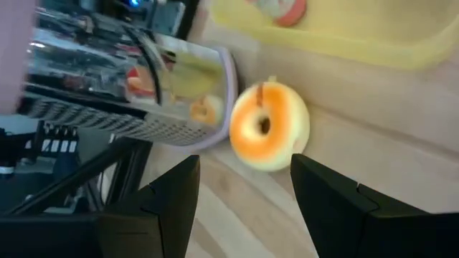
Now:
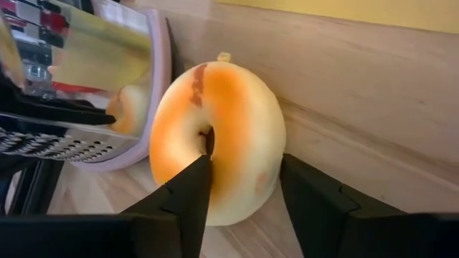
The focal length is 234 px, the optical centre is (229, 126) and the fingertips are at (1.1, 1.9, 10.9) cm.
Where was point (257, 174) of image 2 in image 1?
[296, 141]
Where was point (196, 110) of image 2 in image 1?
[258, 109]
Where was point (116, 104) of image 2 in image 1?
[200, 107]
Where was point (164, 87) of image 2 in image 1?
[235, 95]
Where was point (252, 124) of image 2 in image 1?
[292, 115]
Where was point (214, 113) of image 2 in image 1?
[270, 110]
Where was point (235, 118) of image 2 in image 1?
[283, 113]
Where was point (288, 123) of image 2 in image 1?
[311, 115]
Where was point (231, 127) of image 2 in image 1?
[281, 118]
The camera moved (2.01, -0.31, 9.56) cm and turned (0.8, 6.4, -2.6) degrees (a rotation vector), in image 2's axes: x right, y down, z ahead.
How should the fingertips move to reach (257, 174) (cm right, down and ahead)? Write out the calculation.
Same point in image 1: (296, 141)
Lens distortion: small
Without the rotation = (296, 141) rotated by (-0.8, -6.4, 2.6) degrees = (268, 146)
Parallax in y = 146 − 174 = -28 px
Pixels from centre = 146 − 126 = 20 px
Depth = (focal length × move down − pixels from centre × move ahead) ÷ parallax = (234 × (-0.31) − 20 × 9.56) ÷ (-28) = (-72.54 − 191.2) ÷ (-28) = -263.74 ÷ (-28) = 9.4 cm
Right of the camera = (x − centre x) × depth ÷ focal length = (257 − 229) × 9.4 ÷ 234 = 1.1 cm
Down from the camera = (y − centre y) × depth ÷ focal length = (174 − 126) × 9.4 ÷ 234 = 1.9 cm
From the fingertips = (right, down, depth) − fingertips = (1.1, 1.9, 9.4) − (1.1, 1.9, 10.9) = (0.0, 0.0, -1.5) cm
Is that point where the fingertips would close? yes
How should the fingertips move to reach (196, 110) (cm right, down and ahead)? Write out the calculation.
Same point in image 1: (258, 109)
Lens distortion: small
Without the rotation = (258, 109) rotated by (-0.8, -6.4, 2.6) degrees = (232, 113)
Parallax in x = 232 − 196 = 36 px
Pixels from centre = 232 − 229 = 3 px
Depth = (focal length × move right − pixels from centre × move ahead) ÷ parallax = (234 × 2.01 − 3 × 9.56) ÷ 36 = (470.34 − 28.68) ÷ 36 = 441.66 ÷ 36 = 12.3 cm
Right of the camera = (x − centre x) × depth ÷ focal length = (196 − 229) × 12.3 ÷ 234 = -1.7 cm
Down from the camera = (y − centre y) × depth ÷ focal length = (110 − 126) × 12.3 ÷ 234 = -0.8 cm
From the fingertips = (right, down, depth) − fingertips = (-1.7, -0.8, 12.3) − (1.1, 1.9, 10.9) = (-2.8, -2.7, 1.4) cm
Is that point where the fingertips would close? no
